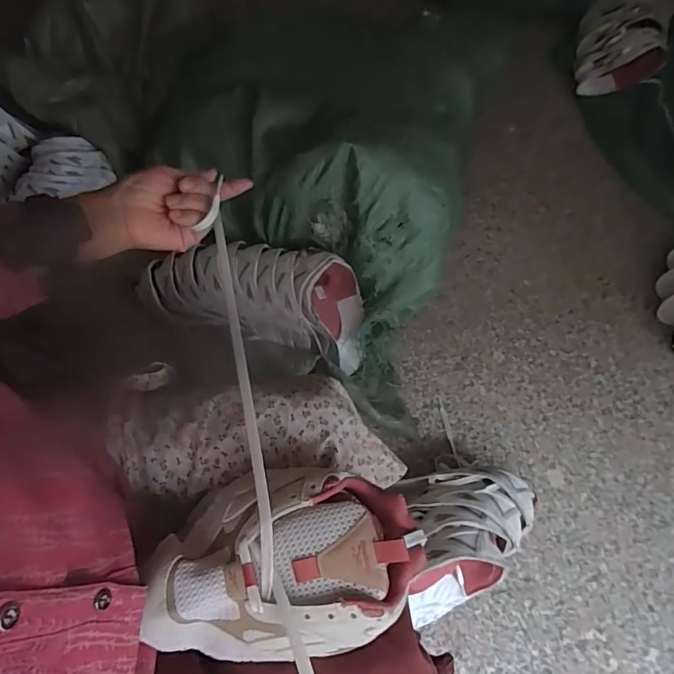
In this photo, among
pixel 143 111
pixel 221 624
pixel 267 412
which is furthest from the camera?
pixel 143 111

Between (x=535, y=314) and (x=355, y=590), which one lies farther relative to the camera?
(x=535, y=314)

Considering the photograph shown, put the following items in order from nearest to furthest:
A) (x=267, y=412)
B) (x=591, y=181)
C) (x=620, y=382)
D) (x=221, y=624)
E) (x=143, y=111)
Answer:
(x=221, y=624) < (x=267, y=412) < (x=620, y=382) < (x=143, y=111) < (x=591, y=181)

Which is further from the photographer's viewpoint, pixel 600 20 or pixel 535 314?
pixel 600 20

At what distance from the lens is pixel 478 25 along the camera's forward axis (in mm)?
1186

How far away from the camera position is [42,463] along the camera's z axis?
275 mm

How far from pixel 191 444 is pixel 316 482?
0.137m

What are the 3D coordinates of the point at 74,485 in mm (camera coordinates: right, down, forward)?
(-177, 100, 294)

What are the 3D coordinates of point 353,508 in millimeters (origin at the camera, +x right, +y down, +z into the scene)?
(11, 130, 354)

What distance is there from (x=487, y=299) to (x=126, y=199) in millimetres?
860

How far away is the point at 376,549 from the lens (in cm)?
34.3

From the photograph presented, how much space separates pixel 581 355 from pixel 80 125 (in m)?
1.287

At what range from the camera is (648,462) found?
949 millimetres

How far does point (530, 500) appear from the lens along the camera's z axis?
78.0cm

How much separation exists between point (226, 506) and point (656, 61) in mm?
1814

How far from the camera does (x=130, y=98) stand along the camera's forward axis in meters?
1.210

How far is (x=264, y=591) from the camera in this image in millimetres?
328

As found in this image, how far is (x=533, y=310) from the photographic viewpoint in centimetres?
109.9

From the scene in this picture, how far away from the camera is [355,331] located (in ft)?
3.173

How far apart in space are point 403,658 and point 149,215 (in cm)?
44.1

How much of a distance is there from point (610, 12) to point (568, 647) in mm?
1687

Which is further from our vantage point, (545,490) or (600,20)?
(600,20)

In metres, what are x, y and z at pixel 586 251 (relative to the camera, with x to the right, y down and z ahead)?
(0.582, -0.201, 1.210)
